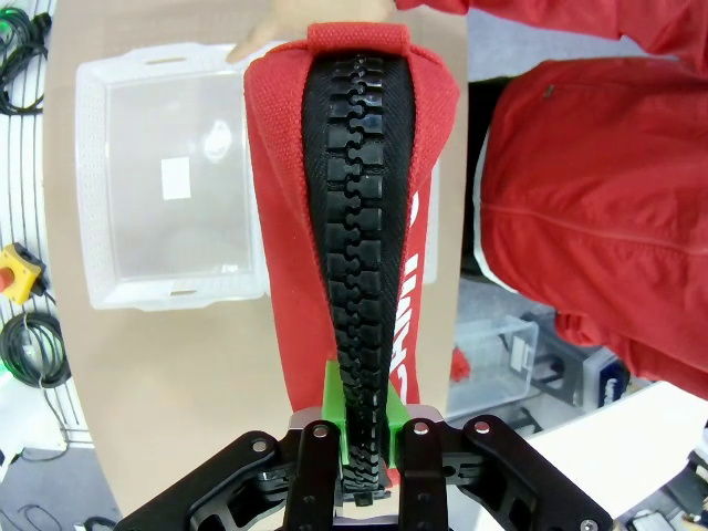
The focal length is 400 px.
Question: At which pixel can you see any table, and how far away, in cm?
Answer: (166, 419), 53.2 centimetres

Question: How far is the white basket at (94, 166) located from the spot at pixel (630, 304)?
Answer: The segment joining the white basket at (94, 166) and the spot at pixel (630, 304) has a length of 63.8 centimetres.

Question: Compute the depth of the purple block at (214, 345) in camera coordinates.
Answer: I can't spot any purple block.

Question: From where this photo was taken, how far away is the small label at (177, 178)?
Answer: In camera coordinates, the small label at (177, 178) has a depth of 46.1 centimetres.

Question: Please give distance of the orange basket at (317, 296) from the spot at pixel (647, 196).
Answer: I don't see any orange basket in this image.

